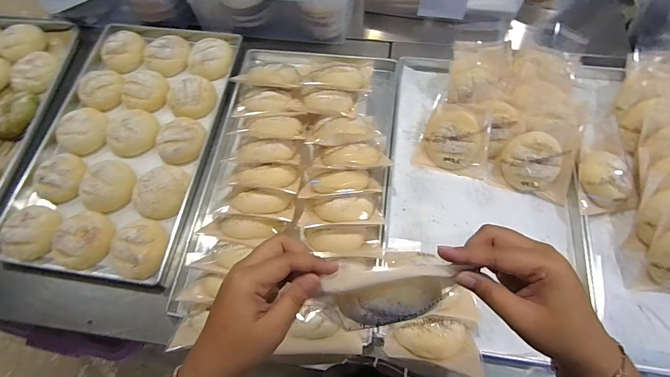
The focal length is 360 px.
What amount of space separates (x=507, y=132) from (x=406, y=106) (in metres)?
0.197

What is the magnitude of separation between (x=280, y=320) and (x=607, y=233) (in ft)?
2.025

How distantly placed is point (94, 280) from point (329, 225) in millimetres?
420

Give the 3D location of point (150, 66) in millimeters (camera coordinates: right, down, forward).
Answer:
(-405, -268, 800)

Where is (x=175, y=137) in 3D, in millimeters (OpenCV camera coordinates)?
(-304, -98, 694)

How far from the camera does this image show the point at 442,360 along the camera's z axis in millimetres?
494

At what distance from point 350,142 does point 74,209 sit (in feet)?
1.704

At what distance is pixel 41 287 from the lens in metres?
0.628

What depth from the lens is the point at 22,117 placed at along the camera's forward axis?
0.746 m

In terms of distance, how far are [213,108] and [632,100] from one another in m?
0.799

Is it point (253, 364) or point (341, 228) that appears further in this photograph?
point (341, 228)

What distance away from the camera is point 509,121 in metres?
0.647

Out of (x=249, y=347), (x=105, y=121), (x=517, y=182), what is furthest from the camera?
(x=105, y=121)

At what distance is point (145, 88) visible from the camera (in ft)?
2.437

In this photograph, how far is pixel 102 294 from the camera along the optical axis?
619 millimetres

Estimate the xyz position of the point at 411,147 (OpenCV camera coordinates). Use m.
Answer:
(0.148, -0.080, 0.707)

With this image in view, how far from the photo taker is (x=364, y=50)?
84.6cm

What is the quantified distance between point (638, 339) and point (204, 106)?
0.848 m

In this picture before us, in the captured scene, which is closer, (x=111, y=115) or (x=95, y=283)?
(x=95, y=283)

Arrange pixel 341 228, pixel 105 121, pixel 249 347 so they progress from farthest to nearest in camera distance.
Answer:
pixel 105 121, pixel 341 228, pixel 249 347

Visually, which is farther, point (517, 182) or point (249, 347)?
point (517, 182)

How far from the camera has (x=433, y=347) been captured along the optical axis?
0.500 metres

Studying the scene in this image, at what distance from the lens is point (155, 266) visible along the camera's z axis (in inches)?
23.99
